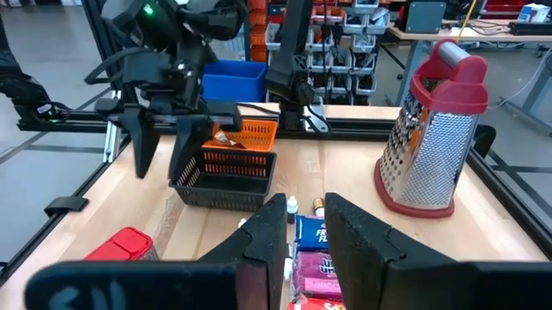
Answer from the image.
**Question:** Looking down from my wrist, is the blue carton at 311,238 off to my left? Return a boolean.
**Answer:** False

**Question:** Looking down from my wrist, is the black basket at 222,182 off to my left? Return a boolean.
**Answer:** True

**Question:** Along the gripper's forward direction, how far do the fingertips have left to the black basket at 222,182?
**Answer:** About 14.5 inches.

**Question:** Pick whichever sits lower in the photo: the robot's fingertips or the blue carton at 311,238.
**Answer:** The blue carton at 311,238.

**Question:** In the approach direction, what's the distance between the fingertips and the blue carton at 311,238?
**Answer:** About 4.8 inches.

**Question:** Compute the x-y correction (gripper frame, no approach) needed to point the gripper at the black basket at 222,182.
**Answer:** Left 4.3 inches and down 6.6 inches.

